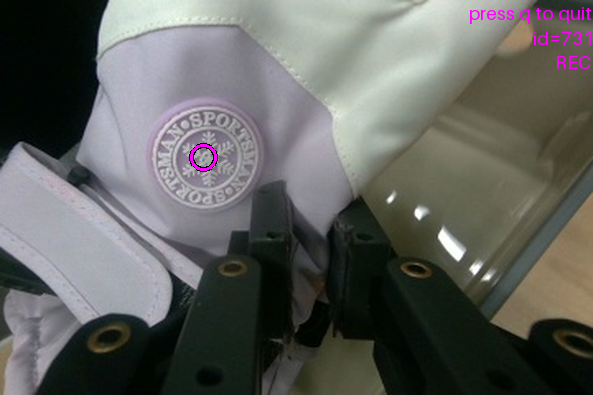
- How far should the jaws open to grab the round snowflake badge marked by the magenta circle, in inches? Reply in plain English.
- From the image, the width of the round snowflake badge marked by the magenta circle is estimated at 1.1 in.
